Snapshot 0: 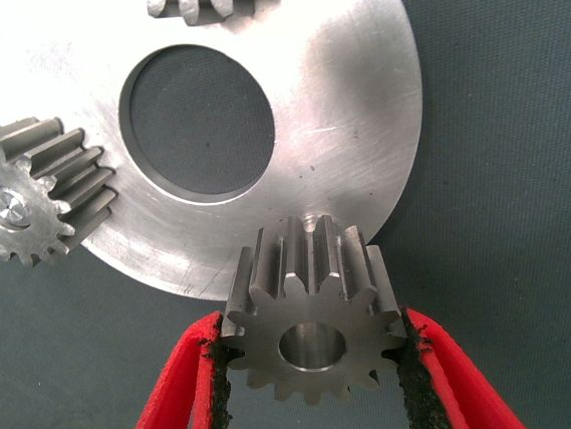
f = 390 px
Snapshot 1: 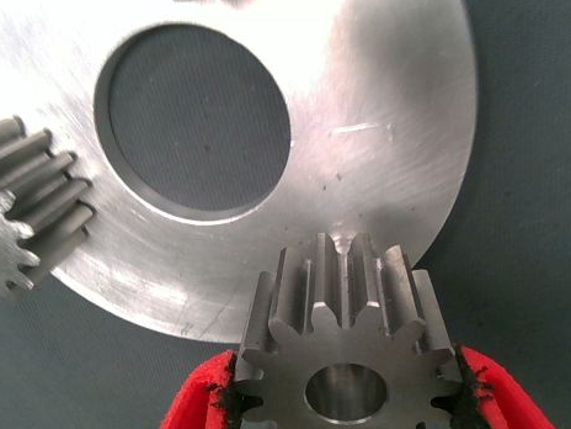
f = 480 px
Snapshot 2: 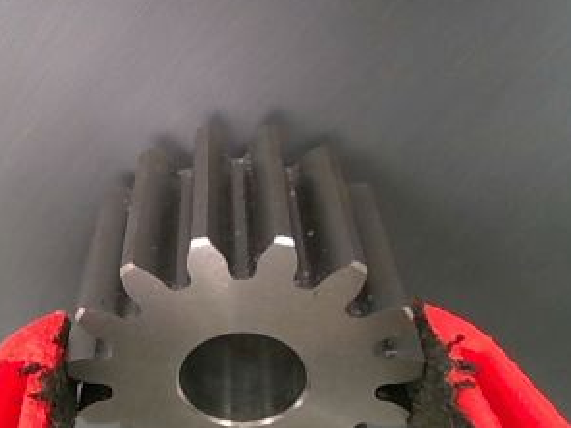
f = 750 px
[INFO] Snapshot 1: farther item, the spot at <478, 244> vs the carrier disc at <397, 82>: the spot at <478, 244>
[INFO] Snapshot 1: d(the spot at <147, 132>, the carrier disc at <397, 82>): 6.6 centimeters
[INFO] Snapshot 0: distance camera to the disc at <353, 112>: 11.5 centimeters
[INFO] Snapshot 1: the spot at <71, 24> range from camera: 11.4 centimeters
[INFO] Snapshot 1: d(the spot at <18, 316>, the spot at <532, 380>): 17.7 centimeters
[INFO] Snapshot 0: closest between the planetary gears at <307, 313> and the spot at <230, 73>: the planetary gears at <307, 313>
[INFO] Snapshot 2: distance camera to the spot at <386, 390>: 9.6 centimeters
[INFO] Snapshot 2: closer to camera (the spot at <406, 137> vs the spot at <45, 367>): the spot at <45, 367>
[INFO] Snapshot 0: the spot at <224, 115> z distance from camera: 12.5 centimeters
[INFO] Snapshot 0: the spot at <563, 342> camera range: 15.4 centimeters
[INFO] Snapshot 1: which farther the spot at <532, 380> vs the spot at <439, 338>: the spot at <532, 380>
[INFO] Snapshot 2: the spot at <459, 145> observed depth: 11.0 centimeters
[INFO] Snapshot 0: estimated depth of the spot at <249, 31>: 10.8 centimeters
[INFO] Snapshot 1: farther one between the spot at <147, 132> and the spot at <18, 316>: the spot at <18, 316>
